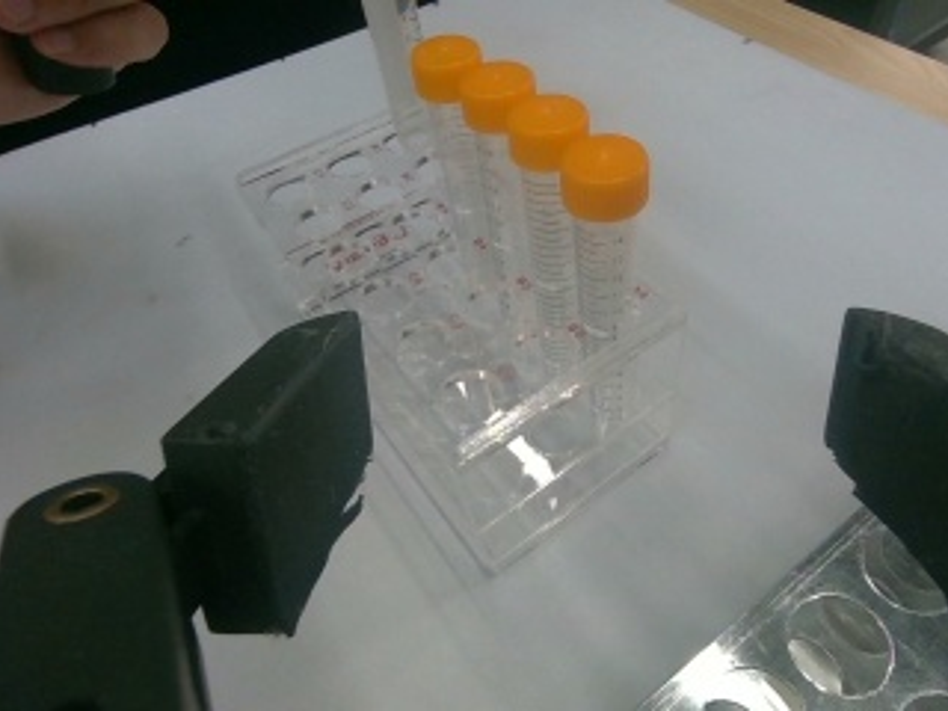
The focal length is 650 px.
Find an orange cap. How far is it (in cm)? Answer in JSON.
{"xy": [602, 170], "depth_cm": 14.4}
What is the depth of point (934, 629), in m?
0.12
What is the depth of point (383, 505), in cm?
22.9
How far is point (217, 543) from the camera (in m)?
0.07
